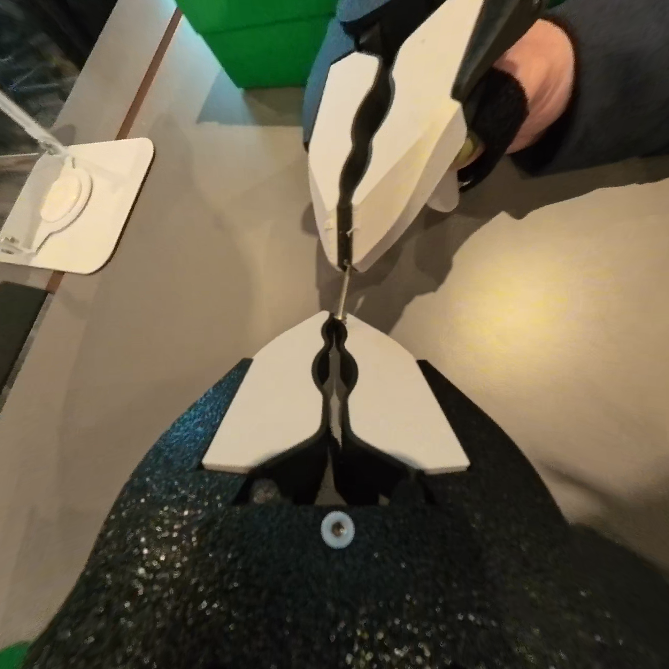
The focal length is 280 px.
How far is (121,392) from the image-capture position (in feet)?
0.79

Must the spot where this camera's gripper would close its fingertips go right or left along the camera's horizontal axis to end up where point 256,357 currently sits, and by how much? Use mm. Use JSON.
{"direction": "left", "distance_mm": 27}

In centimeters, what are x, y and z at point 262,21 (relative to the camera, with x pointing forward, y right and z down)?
(22.3, -5.8, -24.9)

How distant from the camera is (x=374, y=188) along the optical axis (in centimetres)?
9.2

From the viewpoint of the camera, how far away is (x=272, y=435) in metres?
0.07

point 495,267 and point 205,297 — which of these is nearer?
point 495,267

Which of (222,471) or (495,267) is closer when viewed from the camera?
(222,471)

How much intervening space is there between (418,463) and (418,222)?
178 mm

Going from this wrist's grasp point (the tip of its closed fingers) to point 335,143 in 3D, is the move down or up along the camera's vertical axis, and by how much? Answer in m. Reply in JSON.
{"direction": "up", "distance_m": 0.067}

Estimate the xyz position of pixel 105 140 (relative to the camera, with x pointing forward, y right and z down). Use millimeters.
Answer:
(355, -291, -246)

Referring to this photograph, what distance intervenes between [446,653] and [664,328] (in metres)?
0.19

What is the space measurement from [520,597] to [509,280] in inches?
6.61

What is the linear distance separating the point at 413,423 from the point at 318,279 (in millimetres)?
156

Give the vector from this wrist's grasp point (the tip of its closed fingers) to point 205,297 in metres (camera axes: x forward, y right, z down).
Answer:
(0.097, -0.111, -0.023)

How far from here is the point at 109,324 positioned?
0.27m

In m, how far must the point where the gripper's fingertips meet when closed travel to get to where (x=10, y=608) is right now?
0.34

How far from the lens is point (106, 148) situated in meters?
0.34

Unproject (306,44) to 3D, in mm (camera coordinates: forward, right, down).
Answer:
(229, -23, -237)

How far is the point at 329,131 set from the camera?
0.11 meters

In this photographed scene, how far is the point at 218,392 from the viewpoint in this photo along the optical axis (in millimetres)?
83

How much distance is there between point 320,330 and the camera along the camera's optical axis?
112 millimetres

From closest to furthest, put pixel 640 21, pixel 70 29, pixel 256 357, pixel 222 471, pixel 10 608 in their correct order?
pixel 222 471, pixel 256 357, pixel 640 21, pixel 10 608, pixel 70 29

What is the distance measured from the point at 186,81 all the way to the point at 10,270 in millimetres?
314

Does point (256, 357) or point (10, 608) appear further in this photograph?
point (10, 608)

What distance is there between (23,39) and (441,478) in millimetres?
3976

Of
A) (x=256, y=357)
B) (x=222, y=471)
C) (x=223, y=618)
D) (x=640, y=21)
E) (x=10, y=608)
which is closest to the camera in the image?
(x=223, y=618)

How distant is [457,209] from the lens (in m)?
0.19
